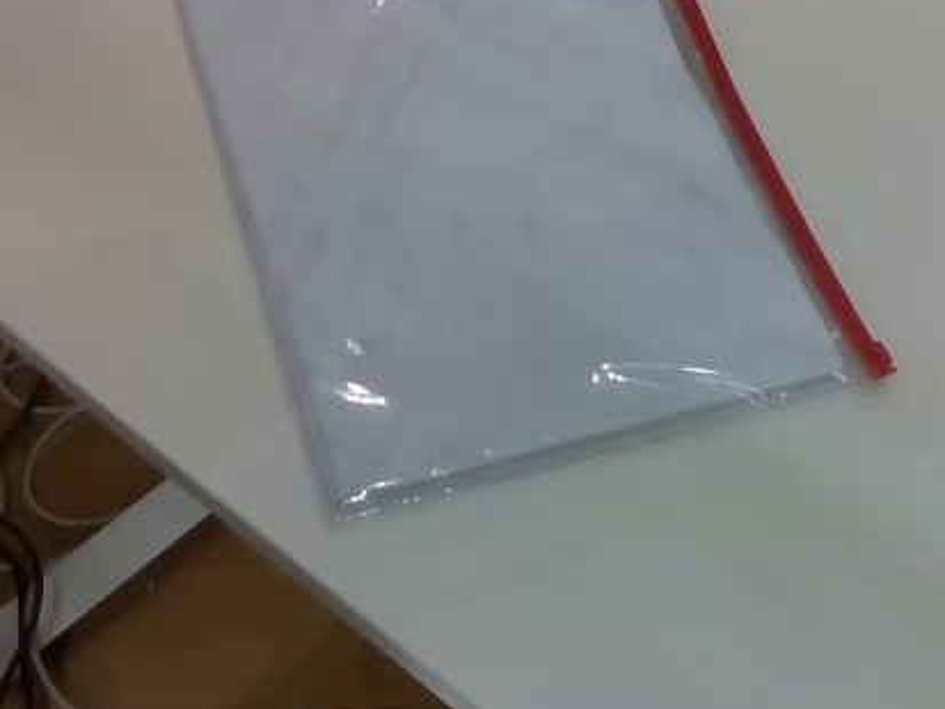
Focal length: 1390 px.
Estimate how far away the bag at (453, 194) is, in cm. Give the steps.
Real span ≈ 23.8 cm
Endpoints: (250, 249), (749, 116)
Span in the image = √((749 − 250)² + (249 − 116)²) = 516 px
Distance = focal length × real span / span in the image = 1390 × 23.8 / 516 = 64.1 cm
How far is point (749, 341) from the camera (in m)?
0.594
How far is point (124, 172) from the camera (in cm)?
61.9
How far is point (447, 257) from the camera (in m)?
0.606
